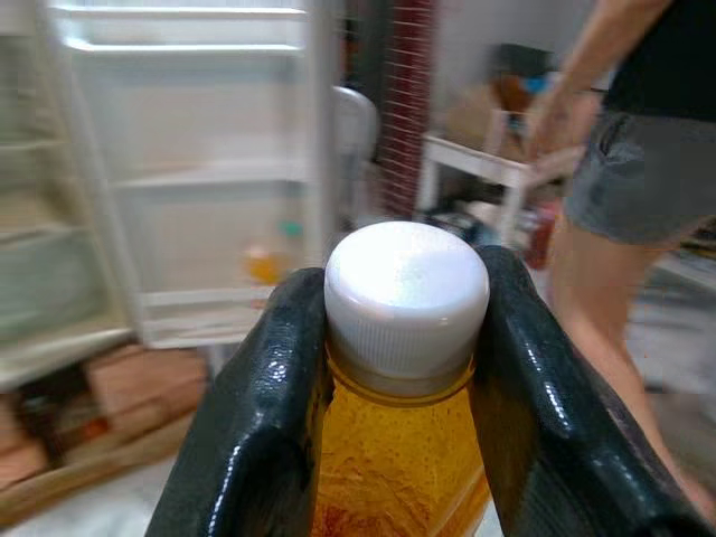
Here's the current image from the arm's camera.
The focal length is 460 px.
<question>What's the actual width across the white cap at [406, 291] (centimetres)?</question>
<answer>~2.6 centimetres</answer>
